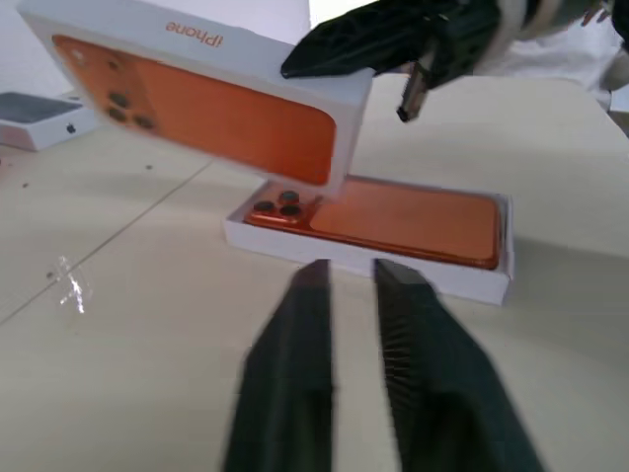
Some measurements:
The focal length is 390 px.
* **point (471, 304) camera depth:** 20.9 centimeters
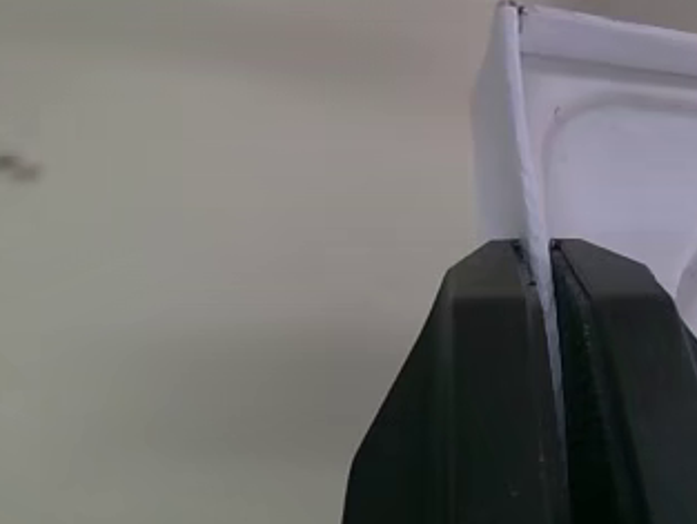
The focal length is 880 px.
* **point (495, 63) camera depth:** 10.6 centimeters
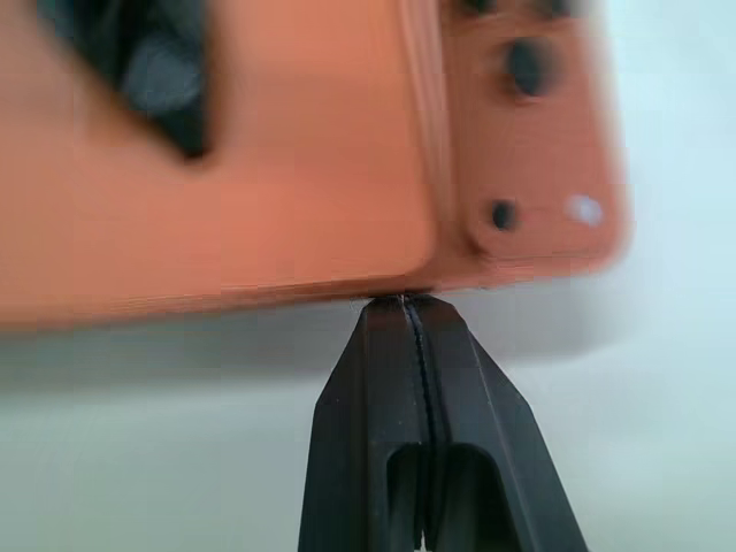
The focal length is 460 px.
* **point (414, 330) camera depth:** 7.6 centimeters
